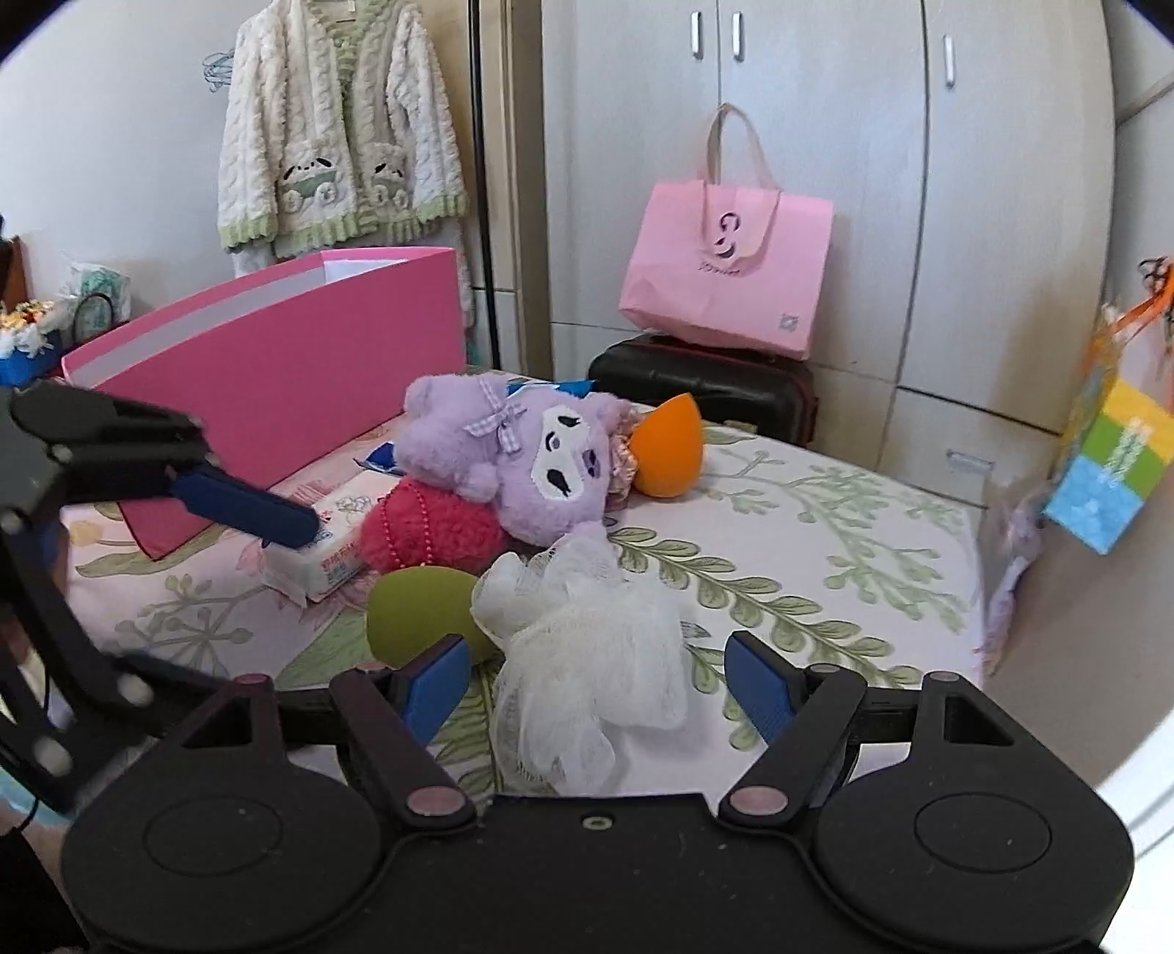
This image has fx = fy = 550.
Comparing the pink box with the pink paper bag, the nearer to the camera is the pink box.
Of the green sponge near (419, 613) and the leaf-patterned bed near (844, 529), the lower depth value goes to the green sponge.
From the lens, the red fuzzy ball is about 217 mm away.
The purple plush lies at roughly 226 mm from the camera.
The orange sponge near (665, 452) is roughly 38 mm across.
